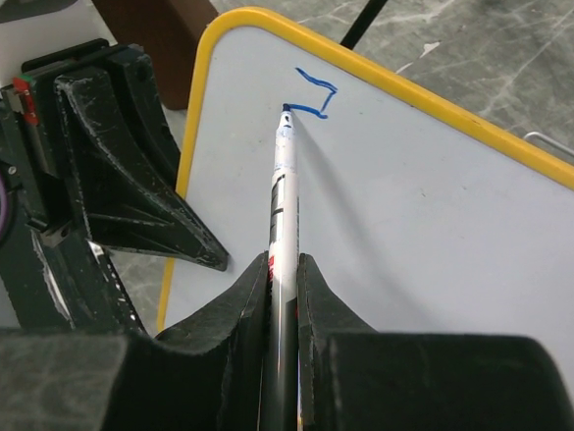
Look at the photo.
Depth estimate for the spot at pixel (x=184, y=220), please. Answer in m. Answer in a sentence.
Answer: The camera is 0.206 m from the spot at pixel (x=184, y=220).
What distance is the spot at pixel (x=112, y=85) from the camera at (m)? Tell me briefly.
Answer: Estimated at 0.191 m.
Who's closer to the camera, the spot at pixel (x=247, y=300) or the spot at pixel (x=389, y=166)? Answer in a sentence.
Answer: The spot at pixel (x=247, y=300) is closest.
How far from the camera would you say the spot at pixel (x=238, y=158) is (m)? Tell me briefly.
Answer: Estimated at 0.178 m.
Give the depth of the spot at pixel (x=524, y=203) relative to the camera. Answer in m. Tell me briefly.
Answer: 0.143 m.
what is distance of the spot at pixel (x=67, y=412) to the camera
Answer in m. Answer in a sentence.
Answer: The camera is 0.031 m from the spot at pixel (x=67, y=412).
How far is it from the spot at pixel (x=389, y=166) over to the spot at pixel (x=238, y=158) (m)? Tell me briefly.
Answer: About 0.068 m.
